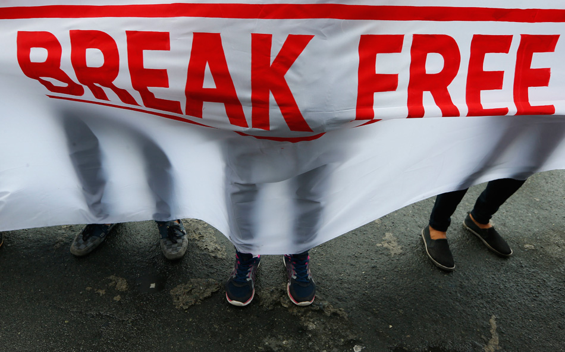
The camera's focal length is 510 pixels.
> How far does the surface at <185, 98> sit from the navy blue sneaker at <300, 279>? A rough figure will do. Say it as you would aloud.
Eighty-five centimetres
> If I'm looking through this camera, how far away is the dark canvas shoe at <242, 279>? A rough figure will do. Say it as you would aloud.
One hundred eighty-three centimetres
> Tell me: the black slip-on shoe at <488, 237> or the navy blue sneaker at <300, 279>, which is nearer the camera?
The navy blue sneaker
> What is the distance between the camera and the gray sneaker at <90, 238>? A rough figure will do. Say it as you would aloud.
Two hundred three centimetres
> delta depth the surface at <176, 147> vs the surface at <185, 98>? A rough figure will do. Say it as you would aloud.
Twenty-five centimetres
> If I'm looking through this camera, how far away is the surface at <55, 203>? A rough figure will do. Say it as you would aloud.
One hundred seventy centimetres
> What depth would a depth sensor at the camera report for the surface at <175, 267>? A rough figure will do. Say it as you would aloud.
One hundred ninety-eight centimetres
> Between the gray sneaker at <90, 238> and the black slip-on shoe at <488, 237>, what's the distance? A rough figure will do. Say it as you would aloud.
One hundred sixty-four centimetres
